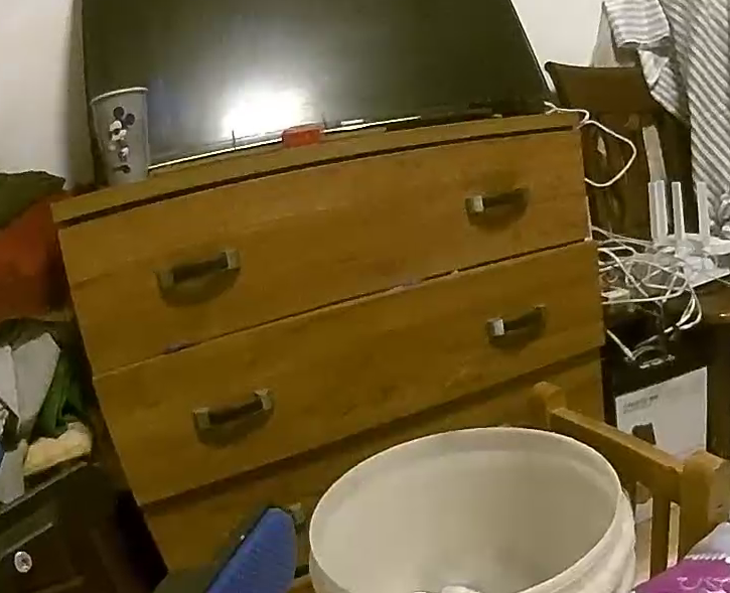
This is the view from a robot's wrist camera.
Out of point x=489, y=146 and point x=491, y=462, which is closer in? Point x=491, y=462
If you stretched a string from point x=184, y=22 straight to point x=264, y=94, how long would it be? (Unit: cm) Roughly 20 cm
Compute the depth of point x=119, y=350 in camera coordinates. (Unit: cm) Roughly 71 cm
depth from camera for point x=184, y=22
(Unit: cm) Roughly 95 cm
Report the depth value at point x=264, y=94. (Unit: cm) Roughly 96 cm
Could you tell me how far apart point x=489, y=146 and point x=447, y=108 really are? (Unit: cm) Roughly 25 cm
